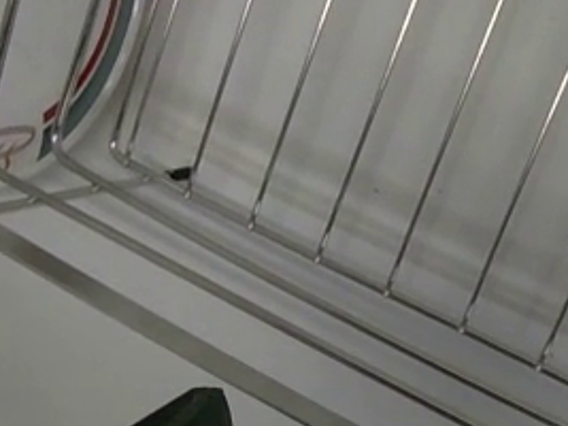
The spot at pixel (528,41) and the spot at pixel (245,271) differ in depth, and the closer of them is the spot at pixel (528,41).
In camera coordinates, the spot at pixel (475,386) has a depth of 29.8 cm.
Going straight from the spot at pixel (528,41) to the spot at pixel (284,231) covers 11.9 cm.
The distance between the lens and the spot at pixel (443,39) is 30.7 cm.
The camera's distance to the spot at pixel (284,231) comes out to 33.9 cm.
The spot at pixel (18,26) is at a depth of 39.5 cm.
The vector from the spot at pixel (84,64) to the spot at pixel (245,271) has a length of 11.1 cm.
